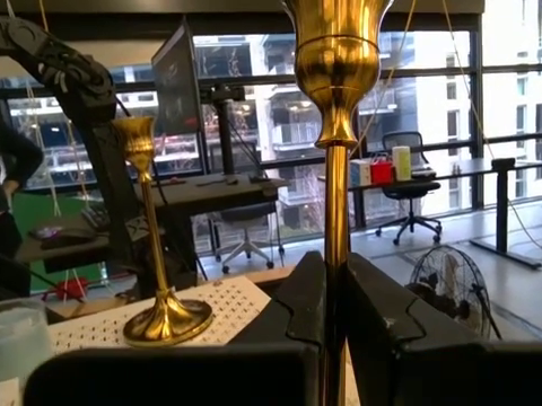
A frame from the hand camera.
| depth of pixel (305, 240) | 378.0 cm |
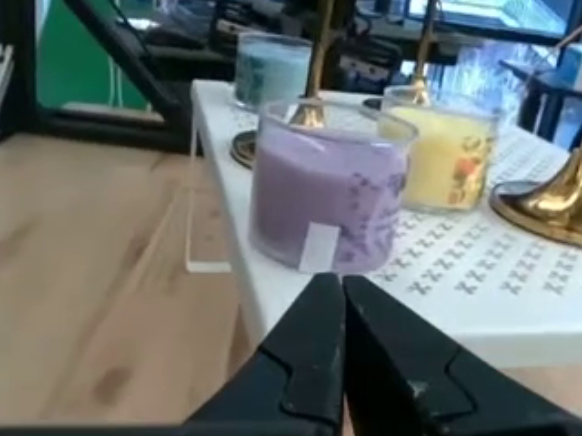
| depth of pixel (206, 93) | 39.2 cm |
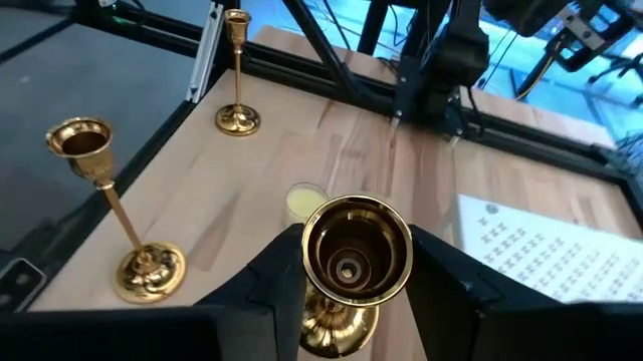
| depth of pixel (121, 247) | 34.1 cm |
